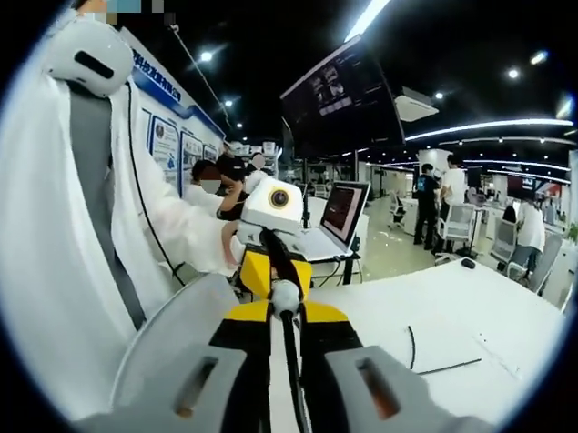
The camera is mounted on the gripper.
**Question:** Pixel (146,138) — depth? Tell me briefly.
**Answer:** Pixel (146,138) sits 139.1 centimeters from the camera.

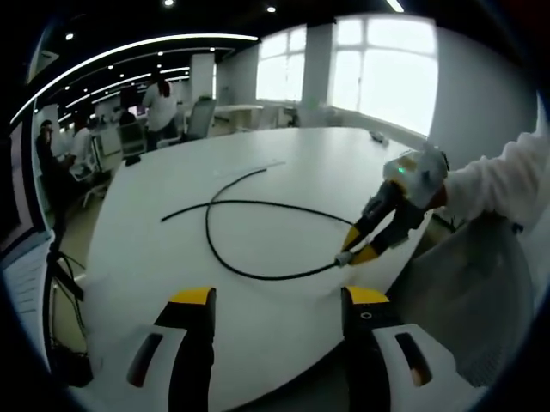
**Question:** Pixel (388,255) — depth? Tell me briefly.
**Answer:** Pixel (388,255) sits 33.9 centimeters from the camera.

